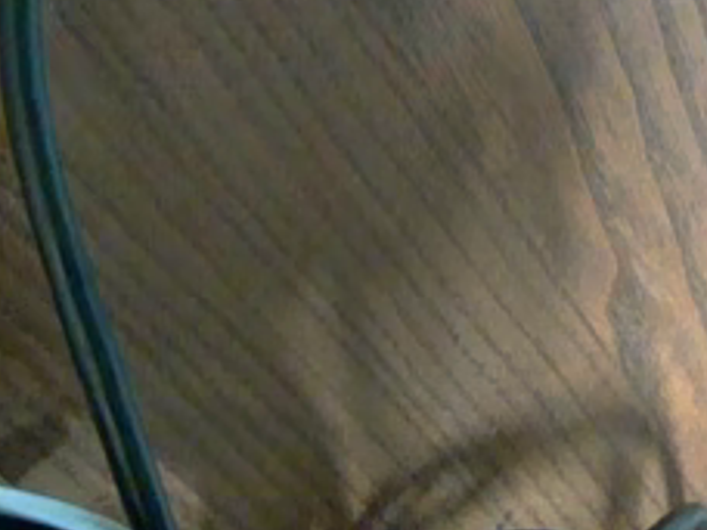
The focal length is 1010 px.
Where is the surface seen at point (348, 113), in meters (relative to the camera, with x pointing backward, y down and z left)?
(-0.143, -0.021, 0.000)

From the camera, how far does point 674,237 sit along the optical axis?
188 millimetres

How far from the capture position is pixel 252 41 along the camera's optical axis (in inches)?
5.25

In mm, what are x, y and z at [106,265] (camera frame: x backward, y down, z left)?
(-127, 0, 30)

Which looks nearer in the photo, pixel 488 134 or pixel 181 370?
pixel 181 370

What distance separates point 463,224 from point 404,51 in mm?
29

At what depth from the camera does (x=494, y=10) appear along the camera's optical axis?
0.506 ft

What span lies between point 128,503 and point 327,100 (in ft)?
0.197

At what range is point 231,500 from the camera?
0.470 feet

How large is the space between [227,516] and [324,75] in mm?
63

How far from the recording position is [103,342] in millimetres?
127

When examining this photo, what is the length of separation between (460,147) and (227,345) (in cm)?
4.7

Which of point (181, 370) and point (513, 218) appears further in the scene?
point (513, 218)

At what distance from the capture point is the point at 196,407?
0.138 m

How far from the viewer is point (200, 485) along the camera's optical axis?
140 millimetres

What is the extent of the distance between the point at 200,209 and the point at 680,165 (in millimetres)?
96

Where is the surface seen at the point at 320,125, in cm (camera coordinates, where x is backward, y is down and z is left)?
(-14.1, -1.9, 0.4)

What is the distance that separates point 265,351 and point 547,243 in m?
0.055

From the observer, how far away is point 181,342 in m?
0.135

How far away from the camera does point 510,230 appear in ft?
0.538
